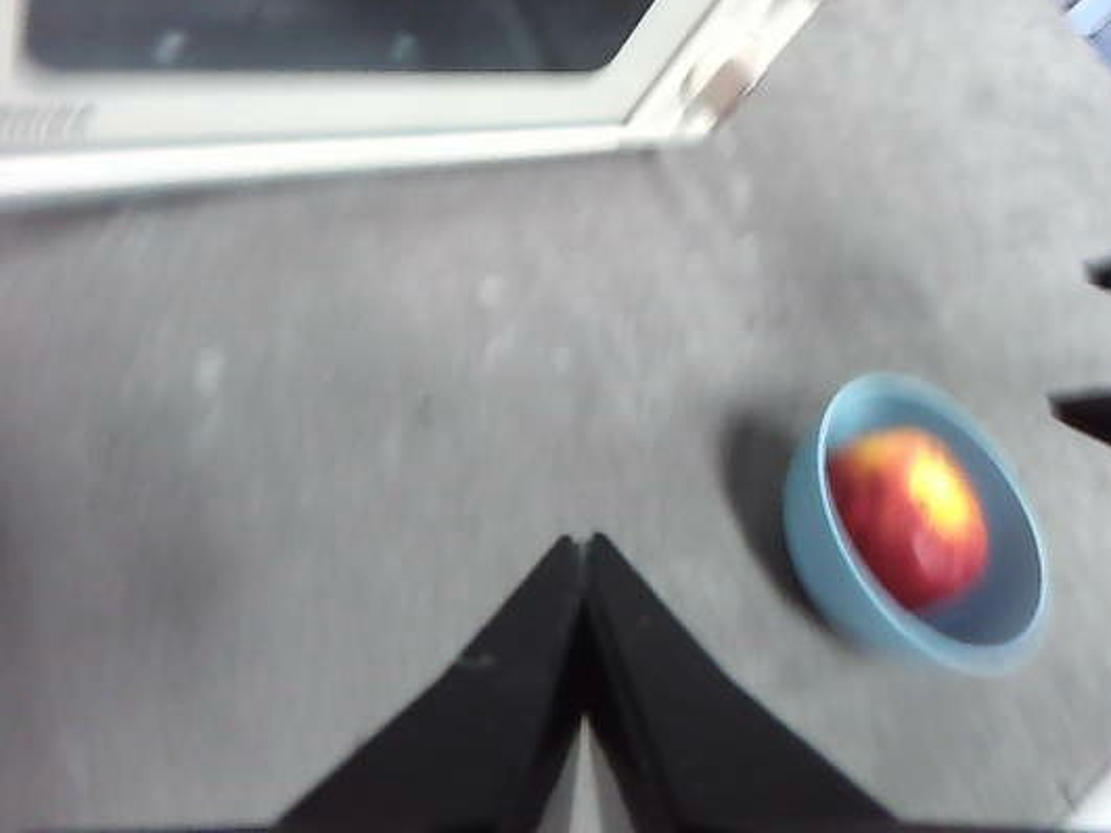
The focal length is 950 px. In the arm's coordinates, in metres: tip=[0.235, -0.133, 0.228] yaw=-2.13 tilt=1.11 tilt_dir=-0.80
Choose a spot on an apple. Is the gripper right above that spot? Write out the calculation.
Apple: pixel (907, 511)
Going straight down, the gripper lands: below the image
Offset right in the image ≈ 0.212 m
Offset up in the image ≈ 0.134 m
Image right, in the arm's axes = (cos(yaw), sin(yaw)) = (cos(-2.13), sin(-2.13)) = (-0.531, -0.848)
Image up, in the arm's axes = (-sin(yaw), cos(yaw)) = (0.848, -0.531)
Move = offset right × image right + offset up × image up = 0.212 × (-0.531, -0.848) + 0.134 × (0.848, -0.531) = (0.001, -0.251) m
New position = tip + move = (0.235, -0.133) + (0.001, -0.251) = (0.236, -0.384) m
Distance to move = √(0.001² + (-0.251)²) = 0.251 m
Lined up (within 0.02 m)? 0.251 ≥ 0.02, so no
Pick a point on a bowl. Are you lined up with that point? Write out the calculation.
Bowl: pixel (823, 528)
Going straight down, the gripper lands: below the image
Offset right in the image ≈ 0.182 m
Offset up in the image ≈ 0.127 m
Image right, in the arm's axes = (cos(yaw), sin(yaw)) = (cos(-2.13), sin(-2.13)) = (-0.531, -0.848)
Image up, in the arm's axes = (-sin(yaw), cos(yaw)) = (0.848, -0.531)
Move = offset right × image right + offset up × image up = 0.182 × (-0.531, -0.848) + 0.127 × (0.848, -0.531) = (0.011, -0.222) m
New position = tip + move = (0.235, -0.133) + (0.011, -0.222) = (0.246, -0.355) m
Distance to move = √(0.011² + (-0.222)²) = 0.222 m
Lined up (within 0.02 m)? 0.222 ≥ 0.02, so no
